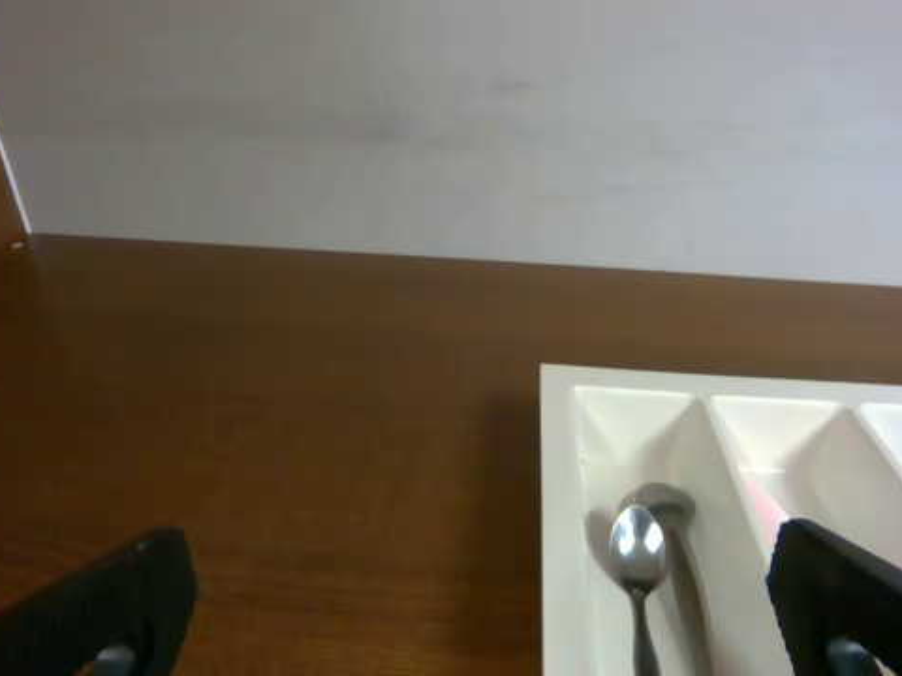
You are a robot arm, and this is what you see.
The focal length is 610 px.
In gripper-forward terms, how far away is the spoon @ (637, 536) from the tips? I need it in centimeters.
approximately 15.0 centimetres

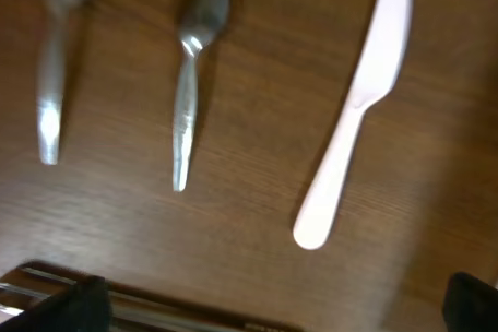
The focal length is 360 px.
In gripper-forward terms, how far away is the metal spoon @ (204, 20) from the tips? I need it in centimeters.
approximately 15.4 centimetres

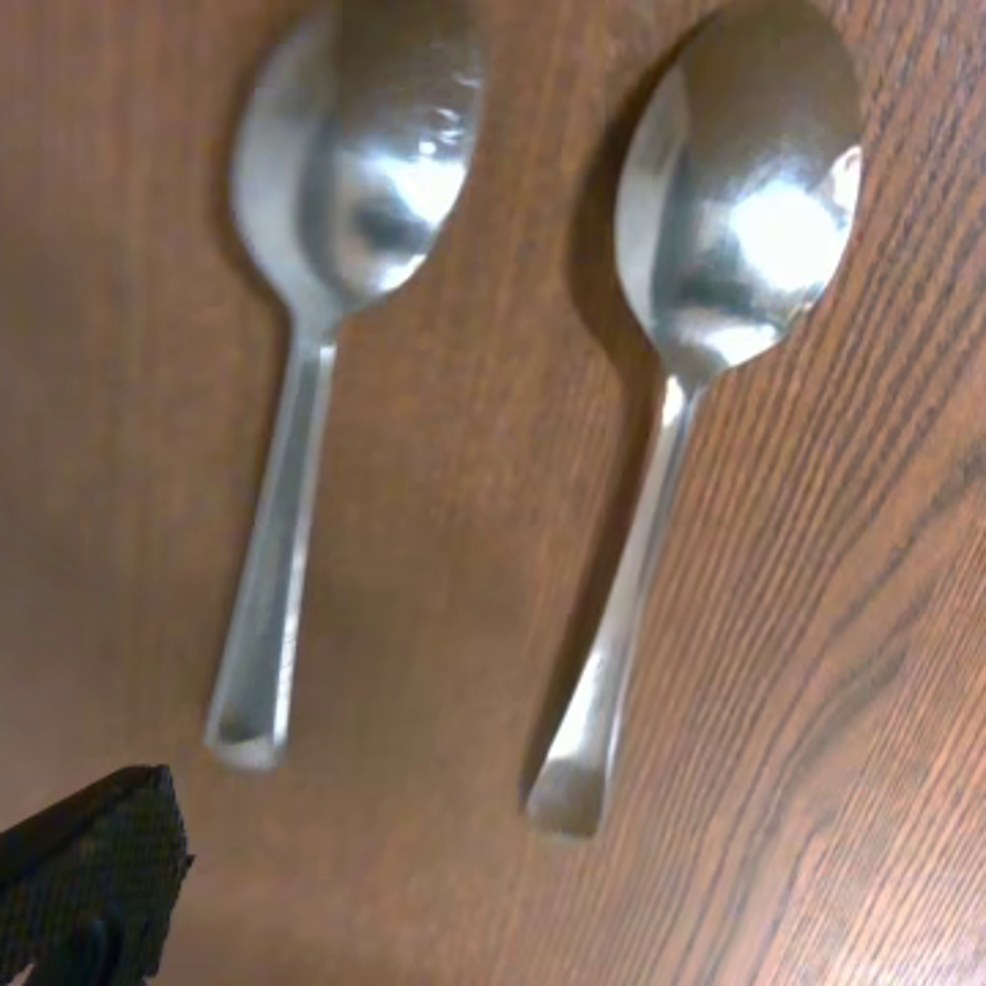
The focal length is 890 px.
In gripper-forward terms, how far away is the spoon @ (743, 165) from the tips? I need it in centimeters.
approximately 8.7 centimetres

